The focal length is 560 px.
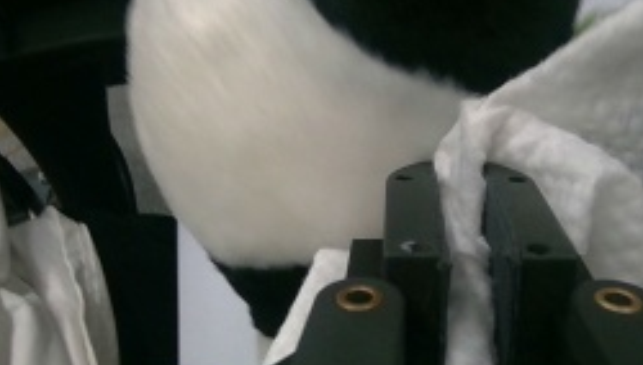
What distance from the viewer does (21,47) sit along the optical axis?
49.4cm

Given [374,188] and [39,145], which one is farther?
[39,145]

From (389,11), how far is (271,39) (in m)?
0.03

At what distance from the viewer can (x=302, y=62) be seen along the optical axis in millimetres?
134

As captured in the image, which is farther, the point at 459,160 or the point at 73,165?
the point at 73,165

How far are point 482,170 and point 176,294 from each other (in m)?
0.37

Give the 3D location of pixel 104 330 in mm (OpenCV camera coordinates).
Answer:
(-140, 97, 390)

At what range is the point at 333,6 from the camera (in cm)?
13.1

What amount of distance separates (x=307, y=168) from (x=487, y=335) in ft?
0.23

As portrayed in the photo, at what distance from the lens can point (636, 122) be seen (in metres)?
0.10

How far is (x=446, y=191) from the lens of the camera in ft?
0.32

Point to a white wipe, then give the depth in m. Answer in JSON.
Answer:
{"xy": [585, 152], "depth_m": 0.093}

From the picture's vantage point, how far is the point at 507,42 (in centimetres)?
12.1

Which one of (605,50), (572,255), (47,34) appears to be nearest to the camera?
(572,255)

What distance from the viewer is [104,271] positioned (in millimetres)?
438

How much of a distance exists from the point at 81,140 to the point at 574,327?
569 millimetres

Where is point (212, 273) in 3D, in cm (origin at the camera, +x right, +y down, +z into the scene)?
(-5.9, 5.0, 32.1)

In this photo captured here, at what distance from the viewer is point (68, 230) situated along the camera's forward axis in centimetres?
44.2
